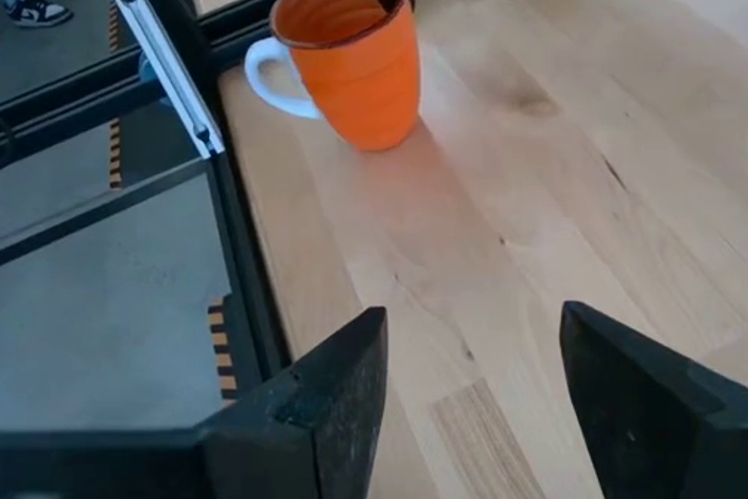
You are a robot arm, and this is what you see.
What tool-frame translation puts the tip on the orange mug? Left: 0.058 meters, up: 0.057 meters, forward: 0.212 meters.
